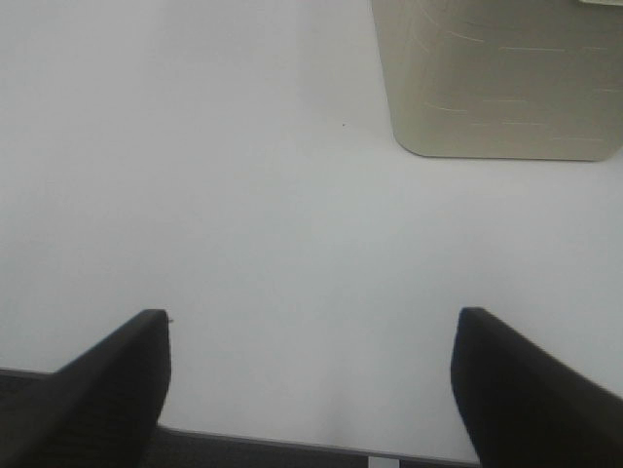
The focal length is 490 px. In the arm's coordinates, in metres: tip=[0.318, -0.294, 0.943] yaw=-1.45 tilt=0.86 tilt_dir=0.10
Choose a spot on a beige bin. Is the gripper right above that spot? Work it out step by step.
Beige bin: pixel (497, 79)
Spot straight below the gripper: (293, 430)
Gap right in the picture: about 0.146 m
Gap up in the picture: about 0.230 m
Picture right, in the arm's axes = (cos(yaw), sin(yaw)) = (cos(-1.45), sin(-1.45)) = (0.121, -0.993)
Picture up, in the arm's axes = (-sin(yaw), cos(yaw)) = (0.993, 0.121)
Move = gap right * picture right + gap up * picture up = 0.146 * (0.121, -0.993) + 0.230 * (0.993, 0.121) = (0.246, -0.117) m
New position = tip + move = (0.318, -0.294) + (0.246, -0.117) = (0.564, -0.411) m
Distance to move = sqrt(0.246^2 + (-0.117)^2) = 0.272 m
Lined up (within 0.02 m)? 0.272 >= 0.02, so no
